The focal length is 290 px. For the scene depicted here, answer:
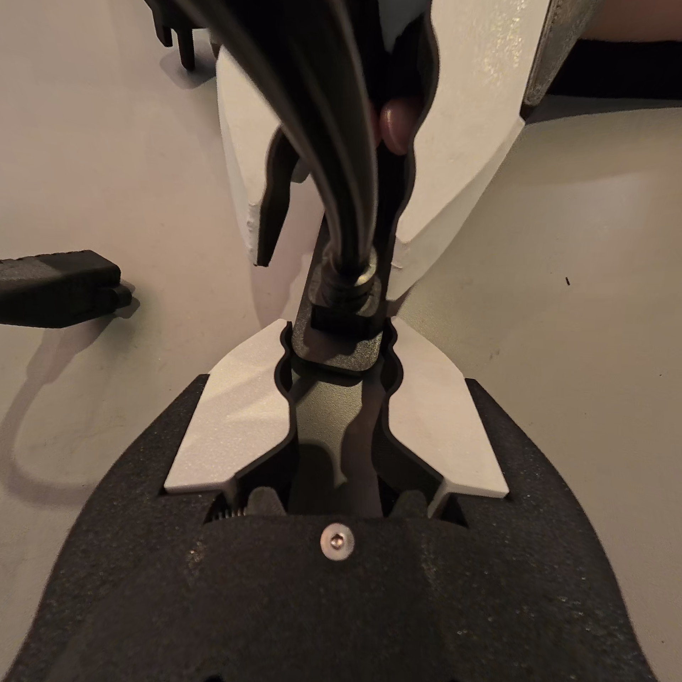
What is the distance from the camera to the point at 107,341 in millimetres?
145

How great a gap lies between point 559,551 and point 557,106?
9.75 inches

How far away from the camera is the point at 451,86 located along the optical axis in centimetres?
7.1

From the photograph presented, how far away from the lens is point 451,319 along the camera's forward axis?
0.150 metres

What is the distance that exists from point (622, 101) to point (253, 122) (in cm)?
24.6

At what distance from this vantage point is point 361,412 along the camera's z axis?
0.139 m

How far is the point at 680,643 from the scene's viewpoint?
0.118 meters

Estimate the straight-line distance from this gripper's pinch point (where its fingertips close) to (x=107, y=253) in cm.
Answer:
13.3

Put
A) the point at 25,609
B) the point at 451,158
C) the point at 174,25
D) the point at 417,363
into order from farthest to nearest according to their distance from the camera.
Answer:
the point at 174,25, the point at 25,609, the point at 417,363, the point at 451,158

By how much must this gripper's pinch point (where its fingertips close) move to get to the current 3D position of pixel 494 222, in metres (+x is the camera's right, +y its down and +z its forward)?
(0.088, -0.059, 0.019)

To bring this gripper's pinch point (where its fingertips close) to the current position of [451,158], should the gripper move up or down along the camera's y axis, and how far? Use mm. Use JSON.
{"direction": "up", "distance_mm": 39}

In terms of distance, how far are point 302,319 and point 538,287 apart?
128 millimetres

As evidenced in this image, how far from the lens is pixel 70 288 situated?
121 mm

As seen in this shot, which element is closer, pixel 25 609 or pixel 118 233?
pixel 25 609

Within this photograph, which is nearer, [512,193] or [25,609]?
[25,609]

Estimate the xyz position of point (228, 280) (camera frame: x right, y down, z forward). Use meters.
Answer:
(-0.060, -0.032, 0.153)

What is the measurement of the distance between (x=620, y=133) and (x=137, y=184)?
29.3cm

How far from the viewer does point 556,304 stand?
0.152 m

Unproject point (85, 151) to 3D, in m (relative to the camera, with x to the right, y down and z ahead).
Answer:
(-0.152, -0.113, 0.170)

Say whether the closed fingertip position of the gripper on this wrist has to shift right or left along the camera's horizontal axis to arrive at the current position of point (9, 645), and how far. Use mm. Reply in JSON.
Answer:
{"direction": "left", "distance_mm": 133}

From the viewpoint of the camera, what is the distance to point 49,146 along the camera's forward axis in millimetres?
170

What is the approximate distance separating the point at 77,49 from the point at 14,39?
0.044 m

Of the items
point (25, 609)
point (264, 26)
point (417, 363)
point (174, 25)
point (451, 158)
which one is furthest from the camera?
point (174, 25)

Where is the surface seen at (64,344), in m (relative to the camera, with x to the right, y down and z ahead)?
(-0.139, 0.002, 0.144)

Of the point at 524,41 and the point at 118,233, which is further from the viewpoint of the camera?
the point at 118,233

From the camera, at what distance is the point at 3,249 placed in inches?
6.11
